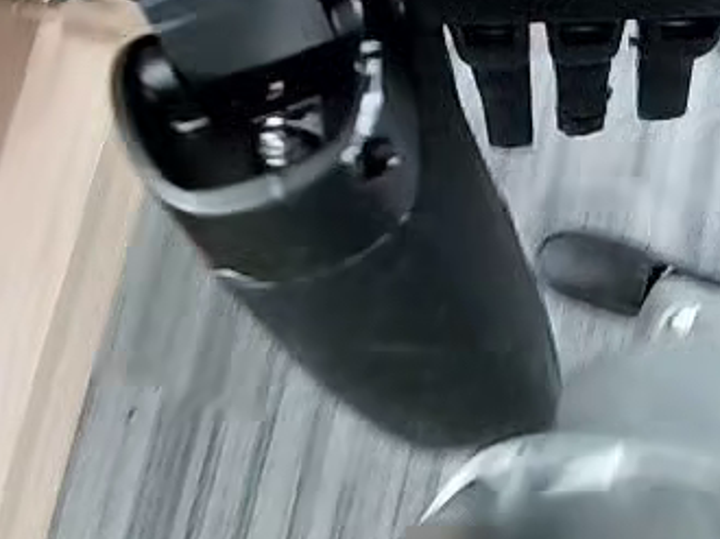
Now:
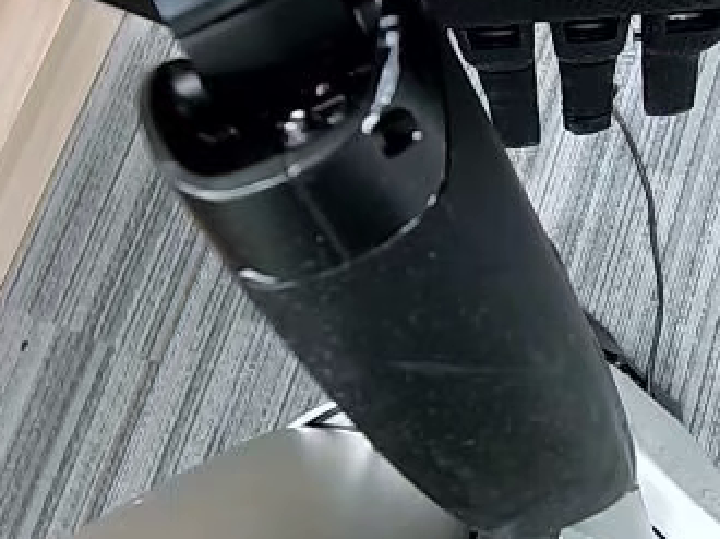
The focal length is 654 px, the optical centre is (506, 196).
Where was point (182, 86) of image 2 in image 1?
on the gripper
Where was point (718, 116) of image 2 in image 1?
out of view
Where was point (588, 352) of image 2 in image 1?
on the gripper
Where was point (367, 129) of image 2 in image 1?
moved
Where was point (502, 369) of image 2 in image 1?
on the gripper
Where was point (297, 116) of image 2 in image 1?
moved
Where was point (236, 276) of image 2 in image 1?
on the gripper
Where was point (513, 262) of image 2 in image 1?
on the gripper
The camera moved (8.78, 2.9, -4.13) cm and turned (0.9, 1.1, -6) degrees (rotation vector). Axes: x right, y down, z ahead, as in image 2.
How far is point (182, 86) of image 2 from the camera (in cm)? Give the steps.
In image 1: it moves with the camera, so can't triangulate
Depth by eye ≈ 6.5 cm
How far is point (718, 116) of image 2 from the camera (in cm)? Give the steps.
In image 1: out of view, so can't triangulate
Depth by eye ≈ 60.3 cm
